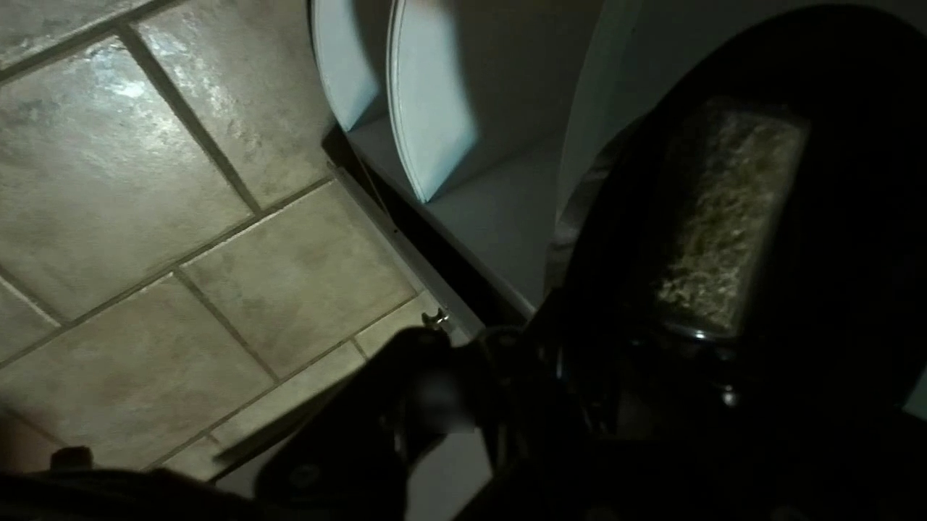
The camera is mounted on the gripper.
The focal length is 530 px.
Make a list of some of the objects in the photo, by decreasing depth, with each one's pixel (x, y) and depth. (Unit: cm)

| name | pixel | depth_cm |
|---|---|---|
| white curved panel | [350, 36] | 69.7 |
| white curved panel | [474, 84] | 51.6 |
| white curved panel | [639, 50] | 25.7 |

